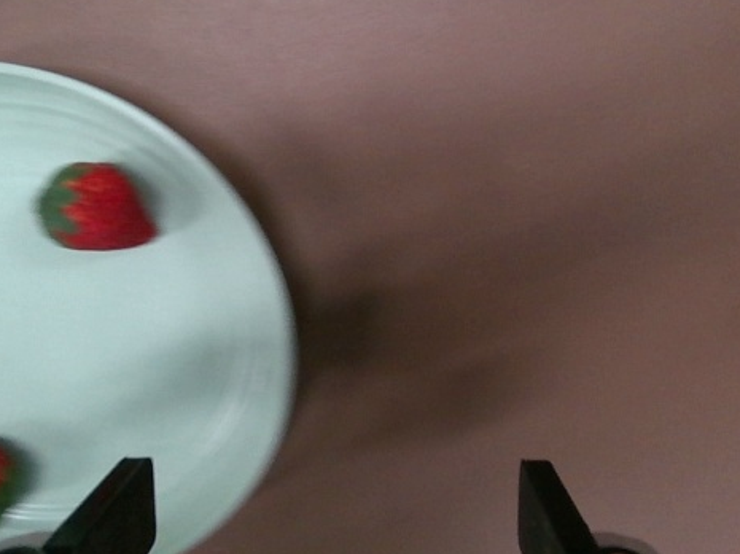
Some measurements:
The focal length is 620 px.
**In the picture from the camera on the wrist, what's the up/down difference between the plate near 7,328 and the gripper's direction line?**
Up: 23 mm.

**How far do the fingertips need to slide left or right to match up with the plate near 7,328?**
Left: 129 mm.

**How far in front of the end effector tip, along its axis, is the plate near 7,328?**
69 mm.

